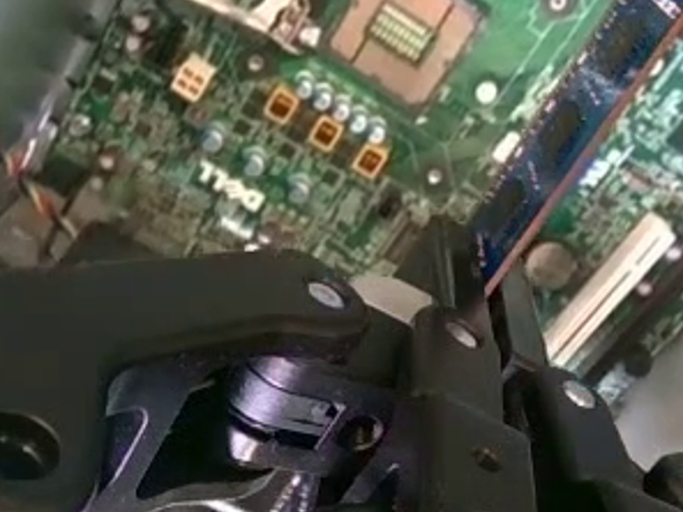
How far does the spot at pixel (118, 19) lie from the point of view of this shot?
32.7 centimeters
Distance between the ram at (594, 121) and the spot at pixel (282, 476) please
7.1 centimeters
Which sits closer to the camera, the ram at (594, 121) or the spot at pixel (504, 144), in this frame?
the ram at (594, 121)
How far is the spot at pixel (257, 26) from where the picture was taken?
31.1 centimeters
Which is nearer to us in this shot, the spot at pixel (206, 68) or the spot at pixel (282, 476)?
the spot at pixel (282, 476)
Give me the range from the camera to the spot at pixel (236, 347).
10.1 centimeters
